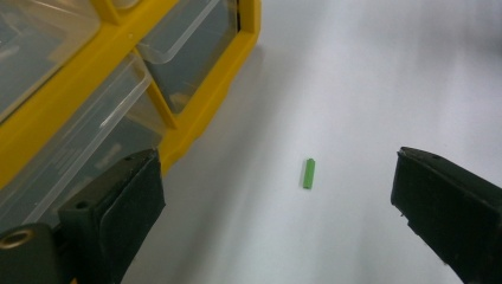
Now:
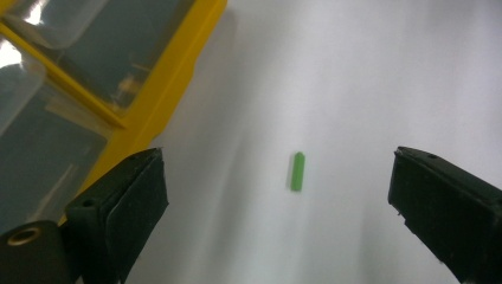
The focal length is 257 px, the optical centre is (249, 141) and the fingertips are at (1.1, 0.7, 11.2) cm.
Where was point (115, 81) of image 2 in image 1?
[169, 93]
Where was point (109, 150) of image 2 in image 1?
[162, 146]
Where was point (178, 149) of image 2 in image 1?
[212, 150]
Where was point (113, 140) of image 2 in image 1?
[166, 137]
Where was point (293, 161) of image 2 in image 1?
[305, 165]
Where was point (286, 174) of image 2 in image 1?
[299, 176]
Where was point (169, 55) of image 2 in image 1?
[211, 76]
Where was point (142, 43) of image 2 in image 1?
[194, 66]
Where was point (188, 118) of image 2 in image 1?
[222, 127]
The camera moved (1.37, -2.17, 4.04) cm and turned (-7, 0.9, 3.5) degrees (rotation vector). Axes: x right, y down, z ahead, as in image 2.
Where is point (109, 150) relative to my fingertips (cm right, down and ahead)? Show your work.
In image 1: (162, 146)
Lens distortion: small
With the camera's turn undone = (162, 146) rotated by (7, -0.9, -3.5) degrees = (157, 120)
Parallax in x = 157 − 109 = 48 px
Pixels from centre = 157 − 249 = -92 px
Depth = (focal length × move right − pixels from centre × move ahead) / parallax = (257 × 1.37 − (-92) × 4.04) / 48 = (352.09 − (-371.68)) / 48 = 723.77 / 48 = 15.1 cm
Right of the camera = (x − centre x) × depth / focal length = (109 − 249) × 15.1 / 257 = -8.2 cm
Down from the camera = (y − centre y) × depth / focal length = (150 − 141) × 15.1 / 257 = 0.5 cm
Offset = (right, down, depth) − fingertips = (-8.2, 0.5, 15.1) − (1.1, 0.7, 11.2) = (-9.3, -0.2, 3.9) cm
Between the fingers? no
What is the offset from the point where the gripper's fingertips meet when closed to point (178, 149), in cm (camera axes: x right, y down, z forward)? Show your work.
In image 1: (212, 150)
Lens distortion: small
With the camera's turn undone = (212, 150) rotated by (7, -0.9, -3.5) degrees = (207, 121)
Parallax in x = 207 − 178 = 29 px
Pixels from centre = 207 − 249 = -42 px
Depth = (focal length × move right − pixels from centre × move ahead) / parallax = (257 × 1.37 − (-42) × 4.04) / 29 = (352.09 − (-169.68)) / 29 = 521.77 / 29 = 18.0 cm
Right of the camera = (x − centre x) × depth / focal length = (178 − 249) × 18.0 / 257 = -5.0 cm
Down from the camera = (y − centre y) × depth / focal length = (149 − 141) × 18.0 / 257 = 0.6 cm
Offset = (right, down, depth) − fingertips = (-5.0, 0.6, 18.0) − (1.1, 0.7, 11.2) = (-6.1, -0.1, 6.8) cm
Between the fingers? no
